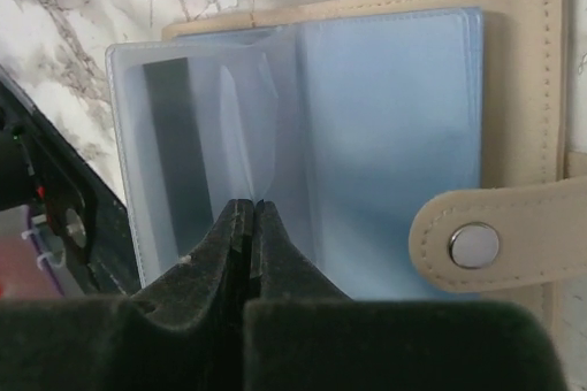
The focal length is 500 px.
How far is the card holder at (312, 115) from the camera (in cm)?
14.6
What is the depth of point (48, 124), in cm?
37.4
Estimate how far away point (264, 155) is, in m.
0.15
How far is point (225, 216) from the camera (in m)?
0.12
